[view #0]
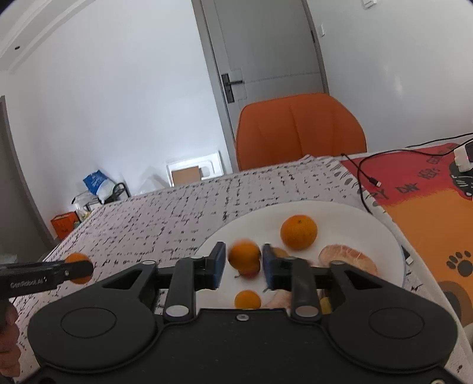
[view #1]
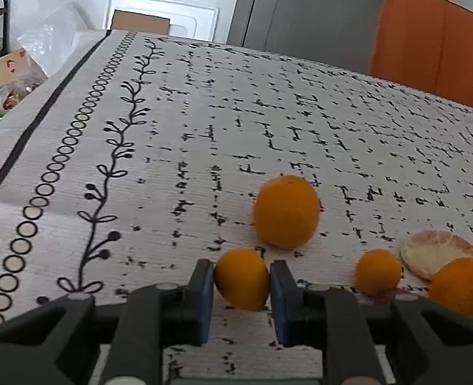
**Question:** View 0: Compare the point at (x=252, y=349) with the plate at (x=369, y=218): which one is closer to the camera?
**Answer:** point at (x=252, y=349)

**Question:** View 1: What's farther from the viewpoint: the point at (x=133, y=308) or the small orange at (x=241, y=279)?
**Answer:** small orange at (x=241, y=279)

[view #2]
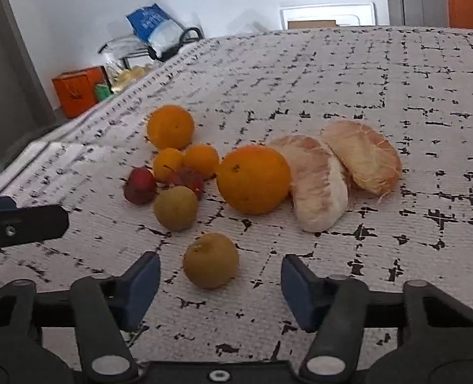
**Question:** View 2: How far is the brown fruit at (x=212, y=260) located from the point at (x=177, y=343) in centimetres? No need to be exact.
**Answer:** 4

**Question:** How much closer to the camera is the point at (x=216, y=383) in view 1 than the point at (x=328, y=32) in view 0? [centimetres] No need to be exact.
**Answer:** 107

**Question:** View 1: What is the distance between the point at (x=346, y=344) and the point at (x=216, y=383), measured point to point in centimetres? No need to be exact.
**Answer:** 3

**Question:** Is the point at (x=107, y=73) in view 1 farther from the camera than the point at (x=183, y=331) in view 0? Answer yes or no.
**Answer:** yes

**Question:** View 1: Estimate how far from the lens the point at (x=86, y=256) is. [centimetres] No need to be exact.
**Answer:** 18

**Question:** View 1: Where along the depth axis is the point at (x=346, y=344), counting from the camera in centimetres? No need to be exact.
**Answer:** 7

